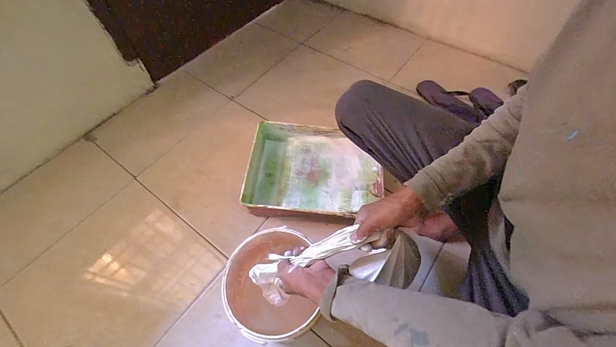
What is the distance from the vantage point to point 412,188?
0.402 m

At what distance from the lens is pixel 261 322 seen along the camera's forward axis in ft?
1.876

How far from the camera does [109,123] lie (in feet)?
3.091

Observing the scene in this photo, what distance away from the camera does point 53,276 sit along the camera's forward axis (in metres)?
0.701

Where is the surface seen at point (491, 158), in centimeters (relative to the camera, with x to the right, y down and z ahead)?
(25.0, -2.1, 38.3)

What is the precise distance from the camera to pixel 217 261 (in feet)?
2.282

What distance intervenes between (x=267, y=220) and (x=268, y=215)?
16 millimetres

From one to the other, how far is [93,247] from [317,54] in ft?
3.127

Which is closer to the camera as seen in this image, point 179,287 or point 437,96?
point 179,287

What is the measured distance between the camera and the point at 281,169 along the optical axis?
81.6 centimetres

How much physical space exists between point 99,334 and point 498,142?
2.801 ft

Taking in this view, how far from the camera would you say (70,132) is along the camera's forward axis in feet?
3.168

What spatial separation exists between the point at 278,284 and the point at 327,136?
1.499 feet

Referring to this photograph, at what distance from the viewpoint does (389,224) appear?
407 millimetres

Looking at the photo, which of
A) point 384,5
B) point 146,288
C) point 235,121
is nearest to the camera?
point 146,288

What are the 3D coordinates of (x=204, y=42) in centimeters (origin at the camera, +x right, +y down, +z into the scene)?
(-36.1, -45.6, 98.4)

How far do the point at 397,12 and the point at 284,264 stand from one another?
1.092 meters

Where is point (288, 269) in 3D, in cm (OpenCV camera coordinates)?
(-3.0, 15.2, 44.7)

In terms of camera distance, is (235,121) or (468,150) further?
(235,121)

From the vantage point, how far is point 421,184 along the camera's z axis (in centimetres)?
40.0

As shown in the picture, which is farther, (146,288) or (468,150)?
(146,288)

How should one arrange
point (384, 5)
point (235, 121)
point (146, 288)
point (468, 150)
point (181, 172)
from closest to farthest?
1. point (468, 150)
2. point (146, 288)
3. point (181, 172)
4. point (235, 121)
5. point (384, 5)

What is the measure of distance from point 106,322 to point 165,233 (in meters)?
0.221
